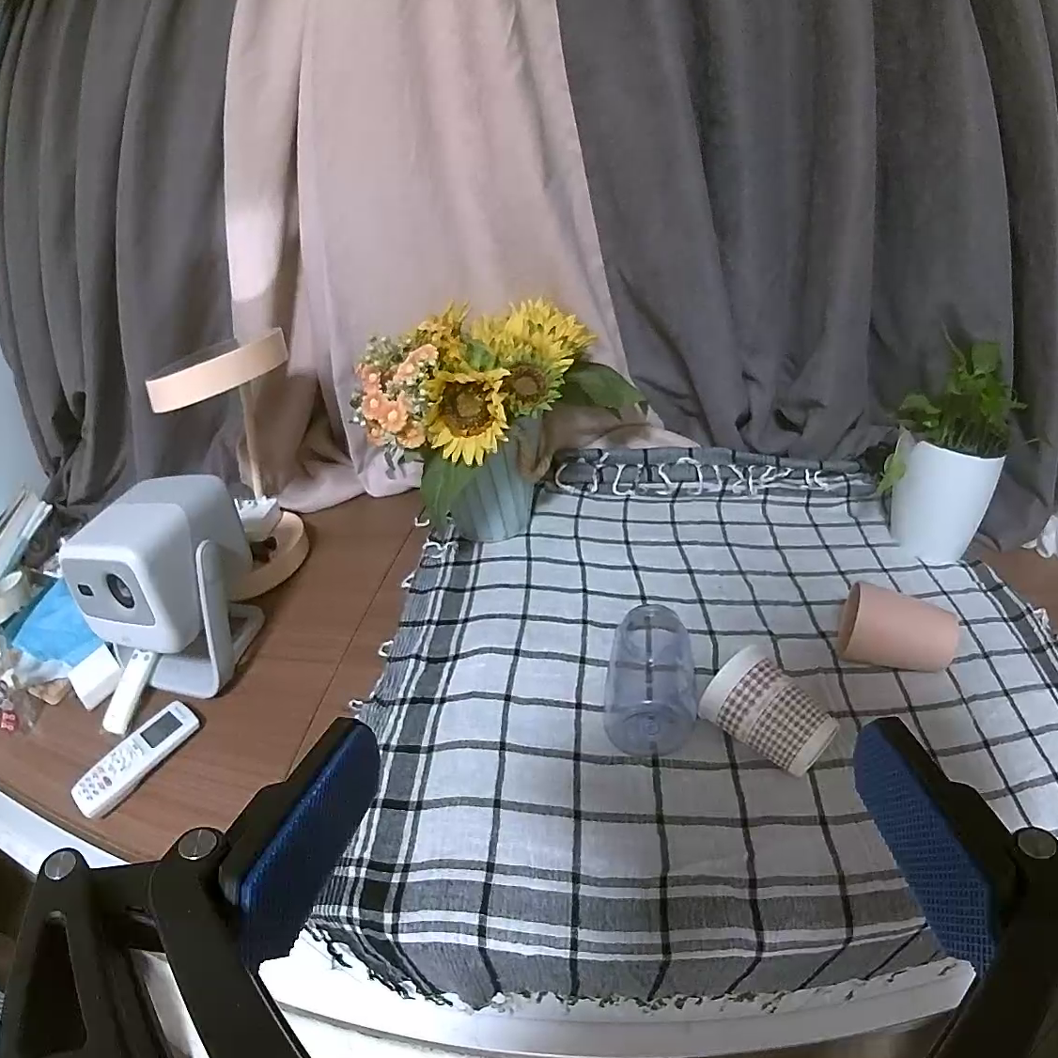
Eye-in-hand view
How far back from the lens is the potted plant seen at (943, 469)?
(A) 57.7 centimeters
(B) 37.5 centimeters
(C) 88.8 centimeters
=> A
Is the width of the paper cup seen at (751, 698) above 3 centimeters?
(A) Yes
(B) No
=> A
What's the distance from my viewpoint to the paper cup seen at (751, 698)?
(A) 40.8 centimeters
(B) 76.5 centimeters
=> A
